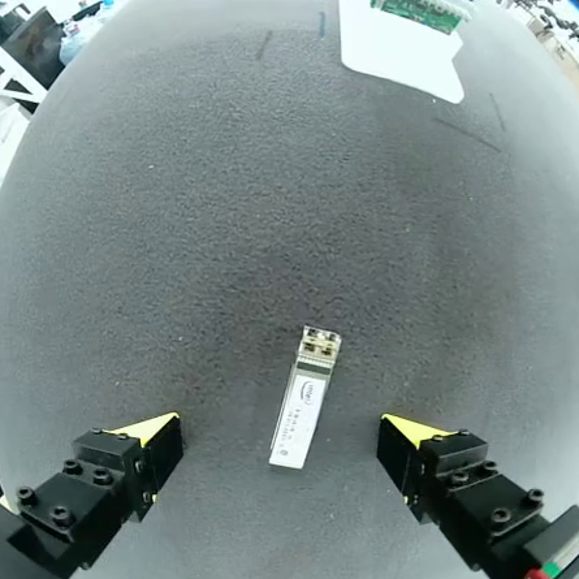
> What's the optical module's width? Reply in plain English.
Side to side, the width of the optical module is about 1.4 centimeters.
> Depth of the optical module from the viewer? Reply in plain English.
In this image, the depth of the optical module is roughly 9.7 centimeters.
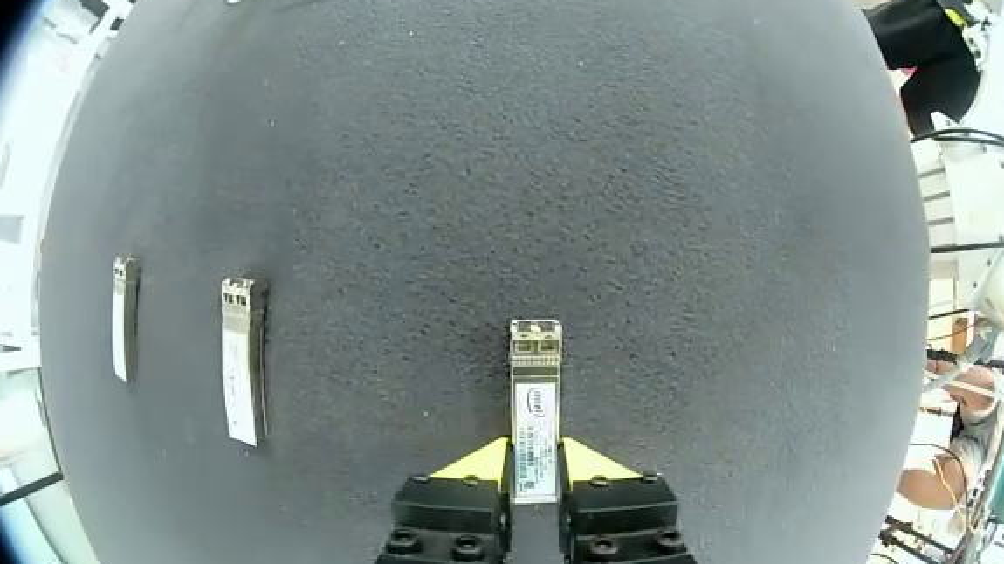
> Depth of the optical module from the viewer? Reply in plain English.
In this image, the depth of the optical module is roughly 10.1 centimeters.
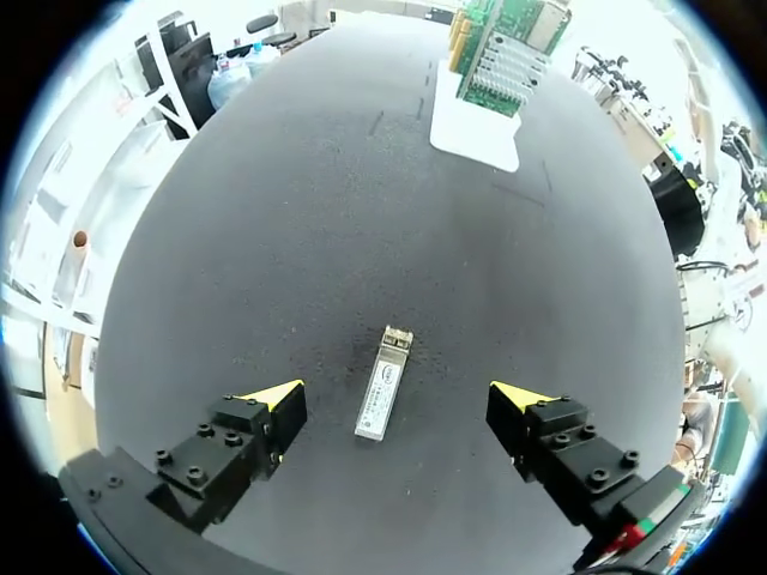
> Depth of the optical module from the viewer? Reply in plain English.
In this image, the depth of the optical module is roughly 11.5 centimeters.
